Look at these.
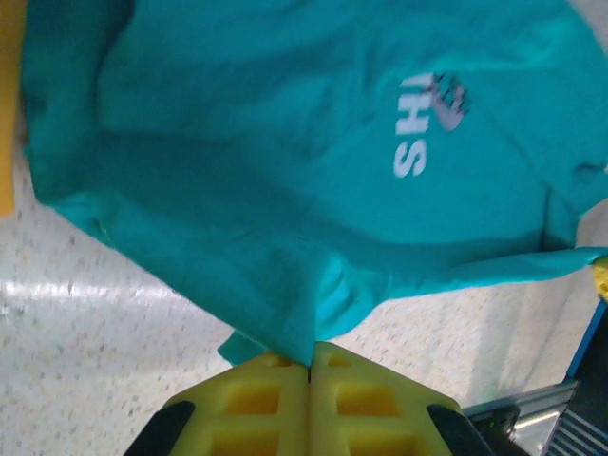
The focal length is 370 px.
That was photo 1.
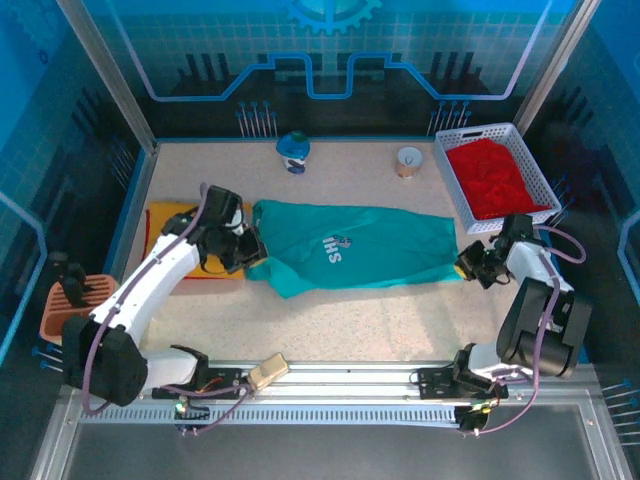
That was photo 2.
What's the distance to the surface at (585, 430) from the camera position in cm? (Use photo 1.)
65.7cm.
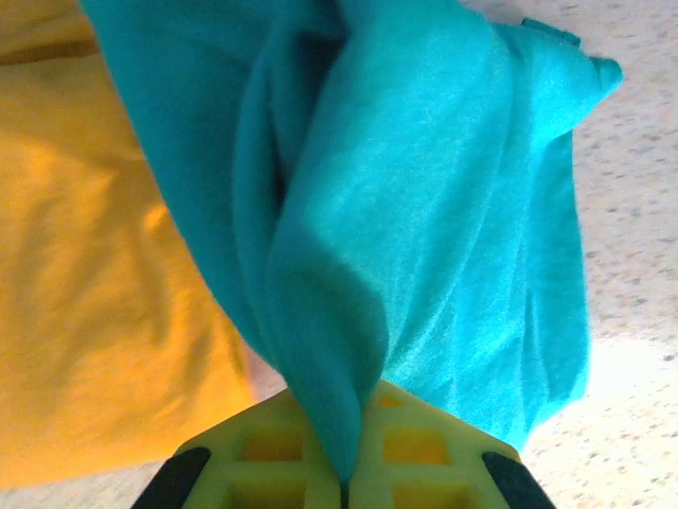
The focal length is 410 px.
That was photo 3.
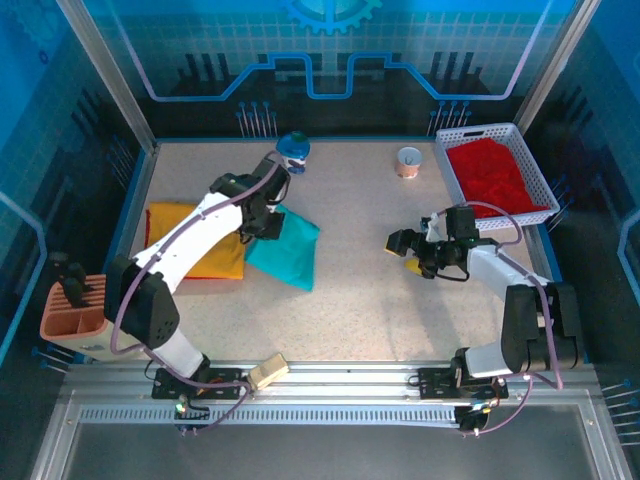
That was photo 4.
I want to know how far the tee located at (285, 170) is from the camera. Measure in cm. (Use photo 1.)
22.9cm.
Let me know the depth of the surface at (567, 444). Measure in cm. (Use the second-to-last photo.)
24.1cm.
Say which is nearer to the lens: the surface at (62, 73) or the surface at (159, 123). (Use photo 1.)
The surface at (62, 73).
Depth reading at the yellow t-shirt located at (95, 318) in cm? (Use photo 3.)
18.9cm.
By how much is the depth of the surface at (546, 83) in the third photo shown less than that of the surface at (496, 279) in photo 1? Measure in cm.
19.9cm.
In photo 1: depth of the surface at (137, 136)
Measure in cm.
18.2cm.
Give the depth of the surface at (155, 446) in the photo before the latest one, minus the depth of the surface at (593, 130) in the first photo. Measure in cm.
-18.8cm.
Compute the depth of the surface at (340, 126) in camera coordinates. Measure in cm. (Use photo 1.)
23.6cm.
